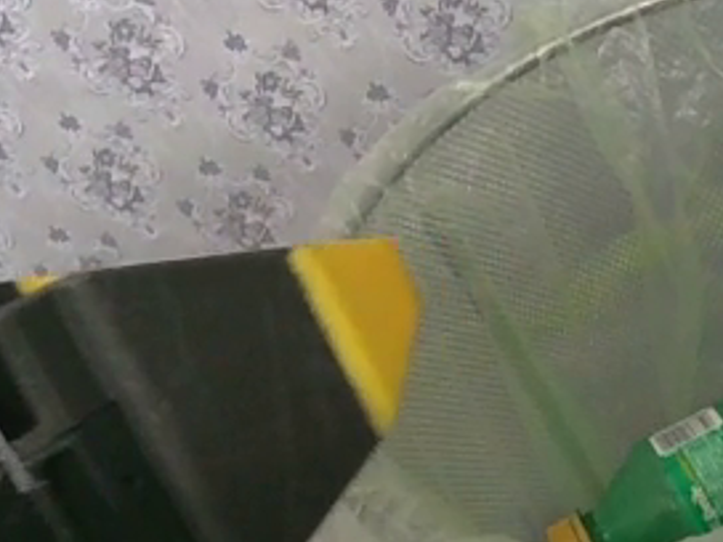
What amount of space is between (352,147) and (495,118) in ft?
0.755

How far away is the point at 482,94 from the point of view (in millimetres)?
414

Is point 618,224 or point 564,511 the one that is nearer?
point 618,224

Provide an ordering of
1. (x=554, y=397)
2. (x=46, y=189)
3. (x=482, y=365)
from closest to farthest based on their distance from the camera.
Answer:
(x=482, y=365) → (x=554, y=397) → (x=46, y=189)

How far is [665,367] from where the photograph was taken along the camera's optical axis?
491mm

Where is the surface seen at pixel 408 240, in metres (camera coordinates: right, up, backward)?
(0.018, 0.011, -0.401)

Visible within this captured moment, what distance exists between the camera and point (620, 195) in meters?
0.439

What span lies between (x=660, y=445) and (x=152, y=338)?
0.352 meters

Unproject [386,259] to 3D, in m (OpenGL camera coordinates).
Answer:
(0.005, 0.002, -0.192)

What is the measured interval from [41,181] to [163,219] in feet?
0.259

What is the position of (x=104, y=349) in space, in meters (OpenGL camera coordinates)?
(-0.038, -0.012, -0.153)

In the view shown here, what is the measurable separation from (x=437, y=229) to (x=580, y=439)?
14.4cm

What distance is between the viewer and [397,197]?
400 millimetres

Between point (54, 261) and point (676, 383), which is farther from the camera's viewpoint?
point (54, 261)

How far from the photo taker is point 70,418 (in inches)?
6.05

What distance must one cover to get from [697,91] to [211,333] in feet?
1.007

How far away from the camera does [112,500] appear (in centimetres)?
15.7

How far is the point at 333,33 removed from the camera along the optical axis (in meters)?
0.595

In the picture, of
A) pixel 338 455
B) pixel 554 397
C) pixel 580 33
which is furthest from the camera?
pixel 554 397

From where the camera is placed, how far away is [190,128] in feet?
2.078

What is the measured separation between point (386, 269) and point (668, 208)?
0.283 m

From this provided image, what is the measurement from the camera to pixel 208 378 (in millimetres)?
158

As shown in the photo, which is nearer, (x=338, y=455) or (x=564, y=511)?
(x=338, y=455)
